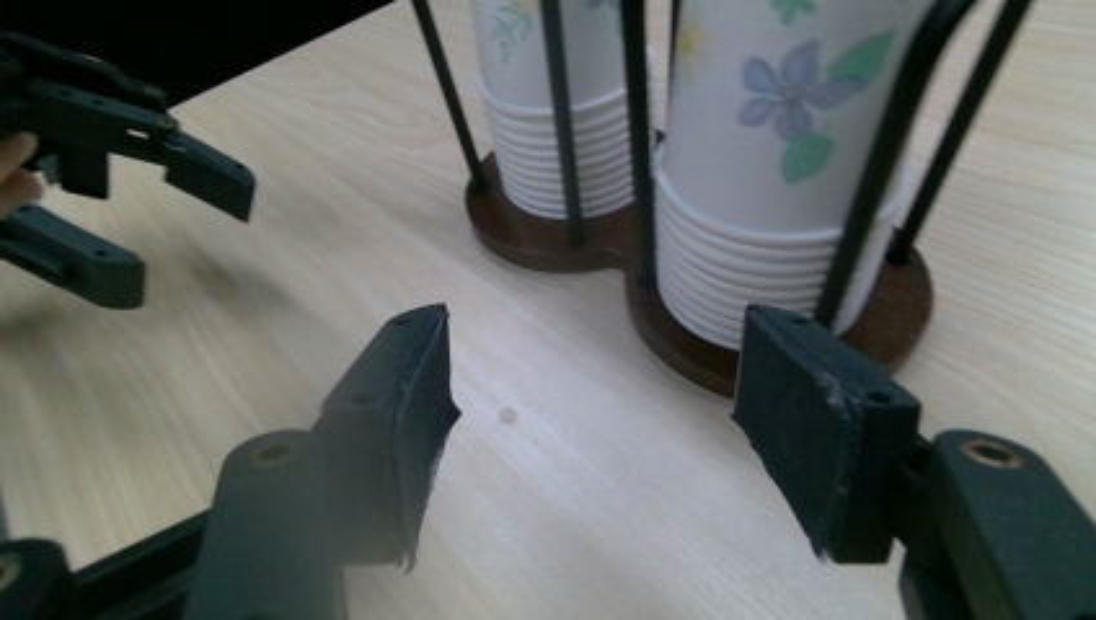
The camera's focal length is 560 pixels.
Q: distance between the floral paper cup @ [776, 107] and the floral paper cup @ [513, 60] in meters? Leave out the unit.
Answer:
0.106
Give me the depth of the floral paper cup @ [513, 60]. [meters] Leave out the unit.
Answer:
0.200
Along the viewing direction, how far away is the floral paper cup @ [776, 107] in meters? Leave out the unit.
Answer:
0.128
